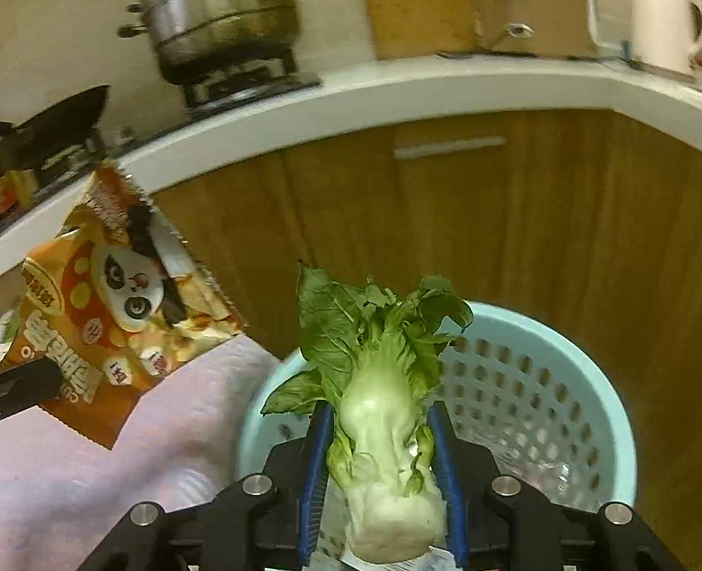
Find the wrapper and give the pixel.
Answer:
[120, 305]

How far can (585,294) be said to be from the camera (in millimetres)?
611

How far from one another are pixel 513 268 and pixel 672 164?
304 mm

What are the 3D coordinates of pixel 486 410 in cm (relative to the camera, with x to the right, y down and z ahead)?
(13.4, 12.3, 34.5)

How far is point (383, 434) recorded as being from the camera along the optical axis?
100 millimetres

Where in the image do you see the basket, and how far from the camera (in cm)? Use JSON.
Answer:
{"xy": [569, 367], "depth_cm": 24.0}

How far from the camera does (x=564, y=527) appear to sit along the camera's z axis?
5.7 centimetres

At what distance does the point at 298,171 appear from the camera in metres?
0.439

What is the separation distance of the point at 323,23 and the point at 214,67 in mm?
396

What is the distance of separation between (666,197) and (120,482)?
0.608m

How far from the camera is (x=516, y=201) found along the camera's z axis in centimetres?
49.3

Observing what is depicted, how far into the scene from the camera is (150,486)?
16.9cm

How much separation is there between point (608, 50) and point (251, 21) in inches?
29.51

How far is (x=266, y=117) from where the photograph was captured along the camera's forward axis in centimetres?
38.5

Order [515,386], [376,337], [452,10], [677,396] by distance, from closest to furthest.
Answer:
[376,337], [515,386], [677,396], [452,10]

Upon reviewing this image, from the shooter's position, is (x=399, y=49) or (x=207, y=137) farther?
(x=399, y=49)

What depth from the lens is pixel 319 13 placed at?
2.517 feet

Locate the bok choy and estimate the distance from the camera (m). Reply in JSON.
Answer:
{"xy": [384, 416], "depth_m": 0.105}

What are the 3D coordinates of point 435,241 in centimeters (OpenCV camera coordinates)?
(11.8, -6.3, 52.0)

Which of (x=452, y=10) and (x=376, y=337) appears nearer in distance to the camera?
(x=376, y=337)

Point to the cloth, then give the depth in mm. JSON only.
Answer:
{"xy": [108, 496], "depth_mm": 166}
